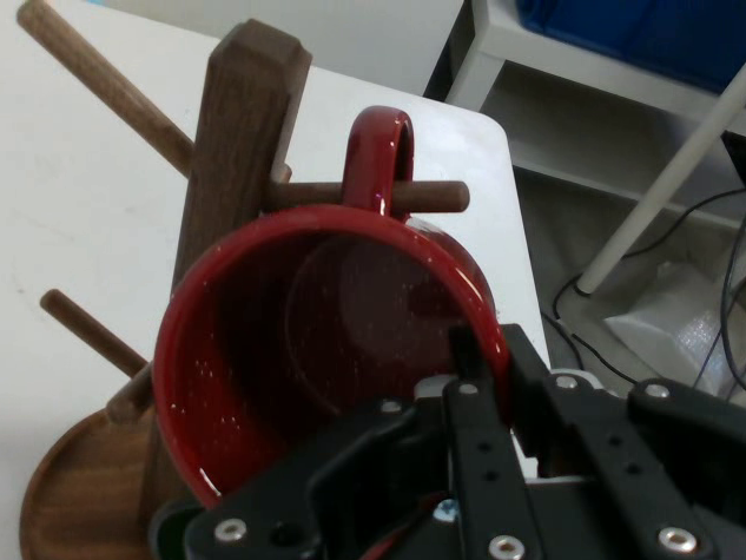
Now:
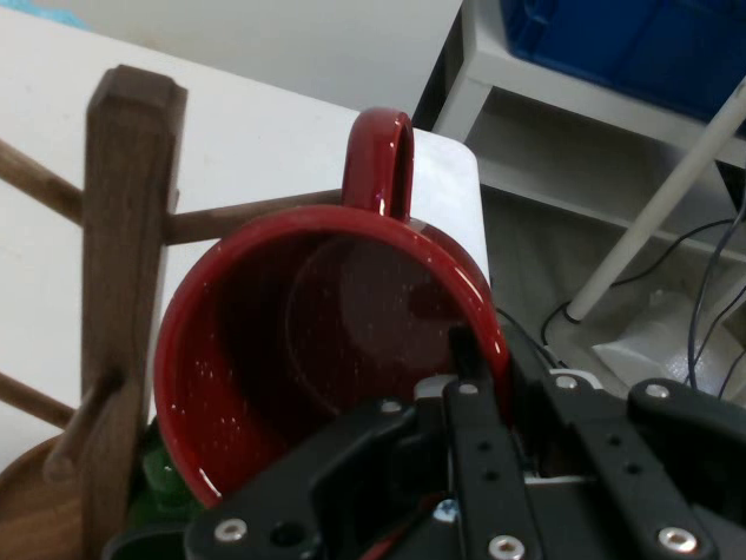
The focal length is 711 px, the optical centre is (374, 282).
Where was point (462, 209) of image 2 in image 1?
[495, 183]
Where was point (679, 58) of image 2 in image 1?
[691, 29]
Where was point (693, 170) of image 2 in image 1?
[704, 141]
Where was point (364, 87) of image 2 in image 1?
[377, 64]
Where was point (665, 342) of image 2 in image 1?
[676, 313]
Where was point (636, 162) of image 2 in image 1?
[643, 134]
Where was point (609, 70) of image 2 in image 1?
[622, 42]
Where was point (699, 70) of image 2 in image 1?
[710, 40]
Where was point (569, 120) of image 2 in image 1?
[576, 94]
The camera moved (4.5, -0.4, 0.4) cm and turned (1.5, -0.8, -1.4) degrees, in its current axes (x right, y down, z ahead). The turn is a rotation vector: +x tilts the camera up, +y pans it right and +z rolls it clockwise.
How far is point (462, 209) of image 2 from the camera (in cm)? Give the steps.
Match in image 1: (495, 183)
Lens distortion: small
Corrected for the turn = (495, 183) rotated by (-1.5, 0.8, 1.4) degrees = (507, 205)
Shift in x = 507 - 462 = 45 px
Pixels from centre = 507 - 374 = 133 px
Depth = (focal length * move right - pixels from centre * move ahead) / shift = (711 * 4.5 - 133 * 0.4) / 45 = (3199.5 - 53.2) / 45 = 3146.3 / 45 = 69.9 cm
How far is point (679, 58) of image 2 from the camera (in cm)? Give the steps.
Match in image 1: (691, 29)
Lens distortion: small
Corrected for the turn = (691, 29) rotated by (-1.5, 0.8, 1.4) degrees = (706, 56)
Shift in x = 706 - 679 = 27 px
Pixels from centre = 706 - 374 = 332 px
Depth = (focal length * move right - pixels from centre * move ahead) / shift = (711 * 4.5 - 332 * 0.4) / 27 = (3199.5 - 132.8) / 27 = 3066.7 / 27 = 113.6 cm
